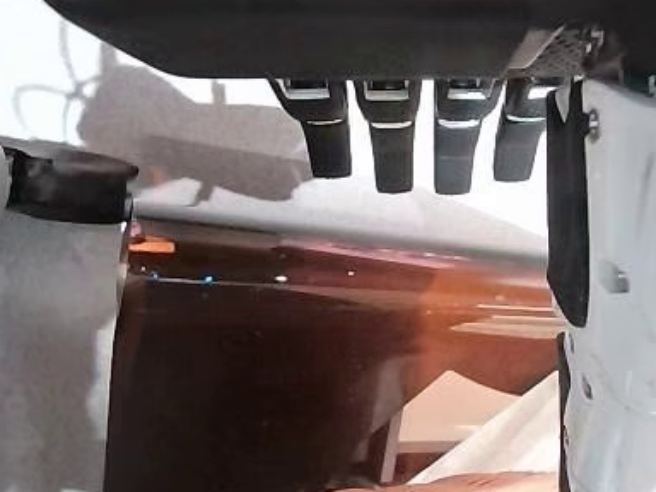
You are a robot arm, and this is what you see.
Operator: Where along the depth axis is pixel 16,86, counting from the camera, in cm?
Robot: 46.2 cm.
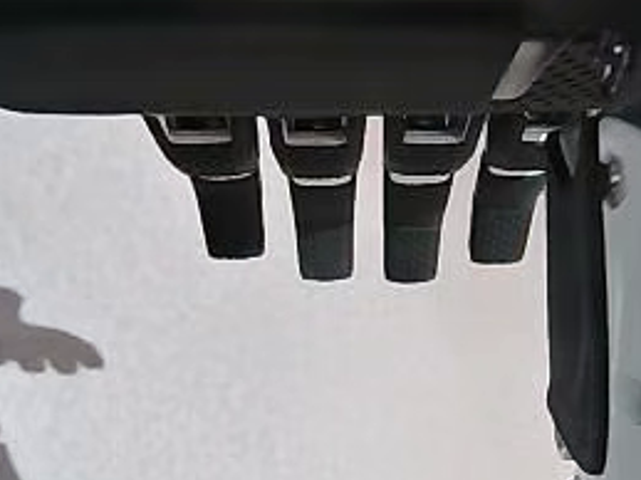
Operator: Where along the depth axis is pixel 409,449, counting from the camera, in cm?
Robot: 60.9 cm.
